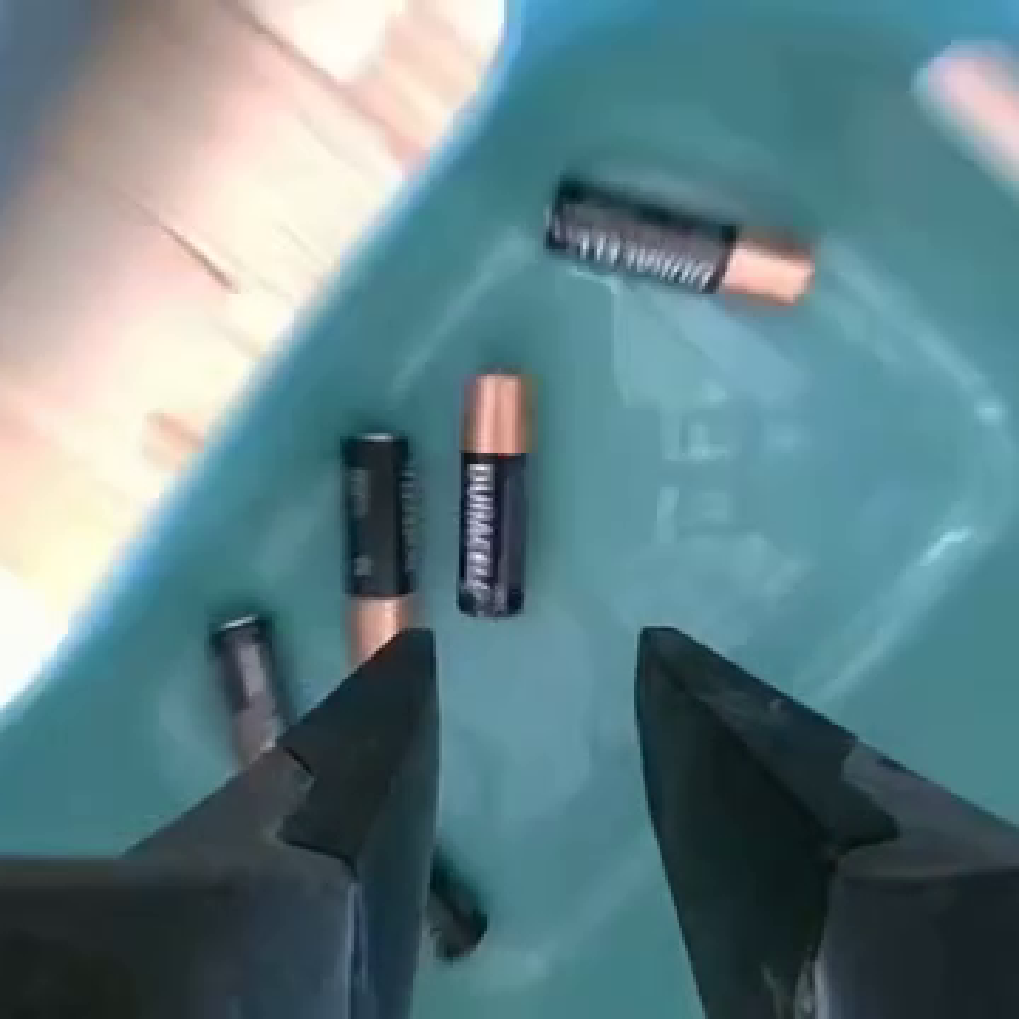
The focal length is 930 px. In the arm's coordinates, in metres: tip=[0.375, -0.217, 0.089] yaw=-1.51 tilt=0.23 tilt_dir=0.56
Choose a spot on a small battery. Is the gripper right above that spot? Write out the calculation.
Small battery: pixel (244, 635)
Spot straight below the gripper: (537, 547)
Offset right in the image ≈ -0.060 m
Offset up in the image ≈ -0.018 m
Image right, in the arm's axes = (cos(yaw), sin(yaw)) = (cos(-1.51), sin(-1.51)) = (0.061, -0.998)
Image up, in the arm's axes = (-sin(yaw), cos(yaw)) = (0.998, 0.061)
Move = offset right × image right + offset up × image up = -0.060 × (0.061, -0.998) + (-0.018) × (0.998, 0.061) = (-0.022, 0.059) m
Goal = tip + move = (0.375, -0.217) + (-0.022, 0.059) = (0.353, -0.158) m
Distance to move = √((-0.022)² + 0.059²) = 0.063 m
Lined up (within 0.02 m)? 0.063 ≥ 0.02, so no
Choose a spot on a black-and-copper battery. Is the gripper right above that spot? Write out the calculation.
Black-and-copper battery: pixel (635, 239)
Spot straight below the gripper: (537, 547)
Offset right in the image ≈ 0.017 m
Offset up in the image ≈ 0.059 m
Image right, in the arm's axes = (cos(yaw), sin(yaw)) = (cos(-1.51), sin(-1.51)) = (0.061, -0.998)
Image up, in the arm's axes = (-sin(yaw), cos(yaw)) = (0.998, 0.061)
Move = offset right × image right + offset up × image up = 0.017 × (0.061, -0.998) + 0.059 × (0.998, 0.061) = (0.060, -0.013) m
Goal = tip + move = (0.375, -0.217) + (0.060, -0.013) = (0.435, -0.230) m
Distance to move = √(0.060² + (-0.013)²) = 0.061 m
Lined up (within 0.02 m)? 0.061 ≥ 0.02, so no
